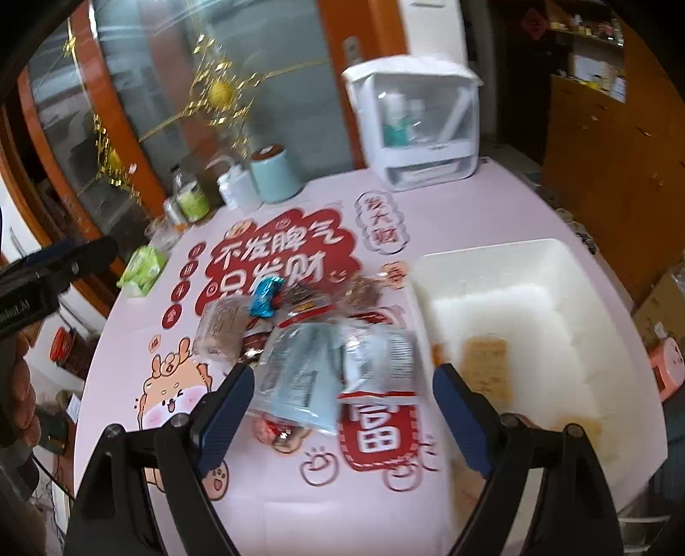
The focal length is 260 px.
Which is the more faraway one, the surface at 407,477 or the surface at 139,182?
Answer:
The surface at 139,182.
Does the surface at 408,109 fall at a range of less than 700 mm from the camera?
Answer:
Yes.
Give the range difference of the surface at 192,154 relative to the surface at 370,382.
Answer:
336 mm.
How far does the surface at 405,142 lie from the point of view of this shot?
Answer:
475 mm.
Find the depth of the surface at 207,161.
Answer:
618 mm.
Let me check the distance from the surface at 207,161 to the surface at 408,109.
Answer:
563 mm.
